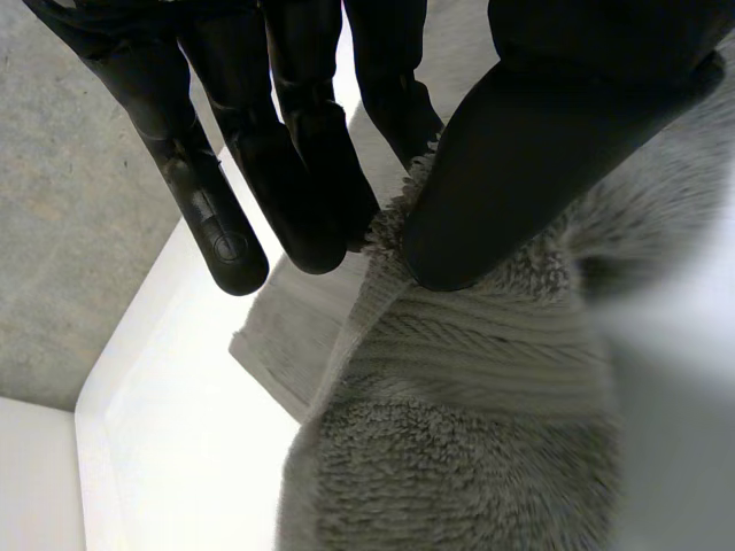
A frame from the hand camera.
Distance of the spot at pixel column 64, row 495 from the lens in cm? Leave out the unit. 48.1
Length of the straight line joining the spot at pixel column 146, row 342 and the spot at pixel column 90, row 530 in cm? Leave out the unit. 20.2
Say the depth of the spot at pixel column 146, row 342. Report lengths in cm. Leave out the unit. 54.8
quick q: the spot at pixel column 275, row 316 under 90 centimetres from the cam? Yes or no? yes
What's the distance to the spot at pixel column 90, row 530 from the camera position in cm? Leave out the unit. 43.7
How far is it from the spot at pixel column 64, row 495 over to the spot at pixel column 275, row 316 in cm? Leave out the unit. 34.4
